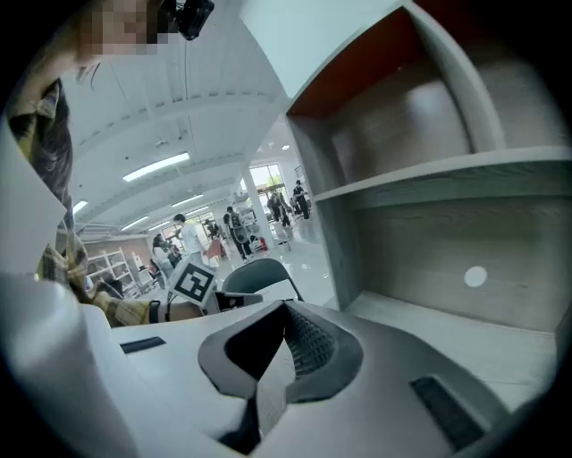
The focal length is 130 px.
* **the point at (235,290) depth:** 0.751 metres
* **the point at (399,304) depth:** 0.285 metres
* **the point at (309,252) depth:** 2.773 metres
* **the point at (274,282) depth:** 0.831 metres
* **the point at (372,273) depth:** 0.363 metres
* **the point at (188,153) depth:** 1.765 metres
